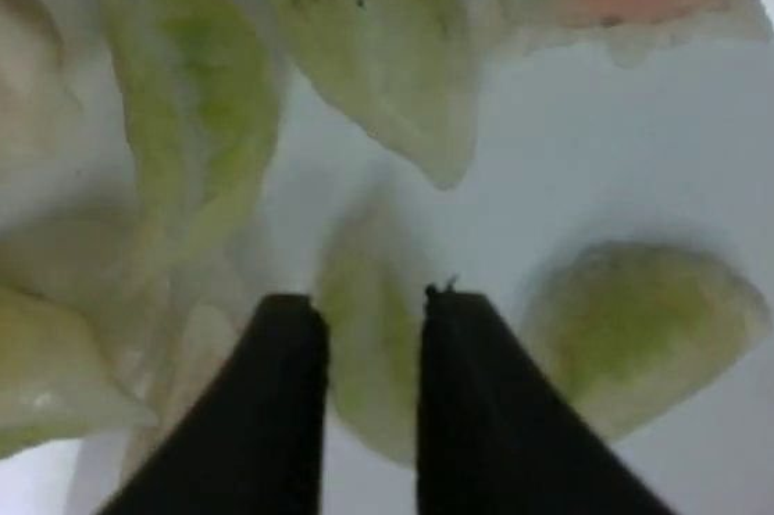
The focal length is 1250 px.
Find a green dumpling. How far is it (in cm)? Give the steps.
Position in the image: (366, 365)
Opposite edges: (350, 217), (391, 460)
Size in pixels = sqrt((391 - 350)^2 + (460 - 217)^2) = 246 px
True size: about 4.0 cm
Depth = focal length * true size / size in pixels = 1250 * 4.0 / 246 = 20.3 cm
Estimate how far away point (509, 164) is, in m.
0.201
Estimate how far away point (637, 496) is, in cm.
8.0
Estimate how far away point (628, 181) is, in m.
0.205
